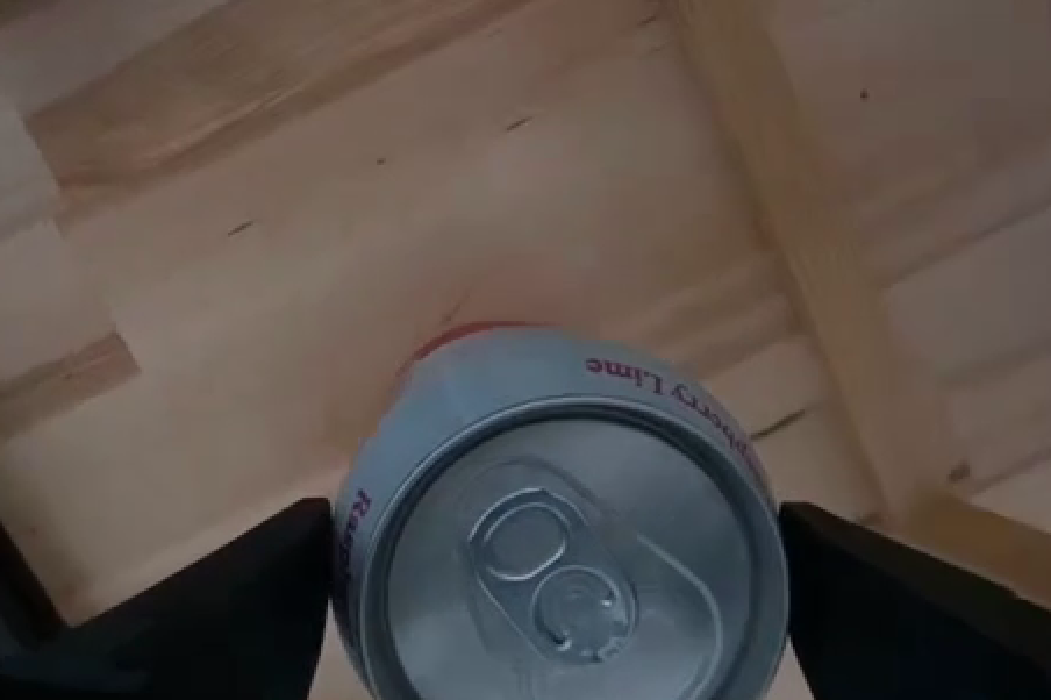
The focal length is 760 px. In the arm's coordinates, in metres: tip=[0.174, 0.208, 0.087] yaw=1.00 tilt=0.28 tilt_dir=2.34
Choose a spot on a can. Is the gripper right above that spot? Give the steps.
Can: at (563, 575)
Going straight down, the gripper lands at: (563, 542)
Gap right in the image ≈ -0.003 m
Gap up in the image ≈ 0.001 m
Image right, in the arm's axes = (cos(yaw), sin(yaw)) = (cos(1.00), sin(1.00)) = (0.540, 0.841)
Image up, in the arm's axes = (-sin(yaw), cos(yaw)) = (-0.841, 0.540)
Move = gap right × image right + gap up × image up = -0.003 × (0.540, 0.841) + 0.001 × (-0.841, 0.540) = (-0.002, -0.002) m
Target = tip + move = (0.174, 0.208) + (-0.002, -0.002) = (0.172, 0.206) m
Distance to move = √((-0.002)² + (-0.002)²) = 0.003 m
Lined up (within 0.02 m)? 0.003 < 0.02, so yes
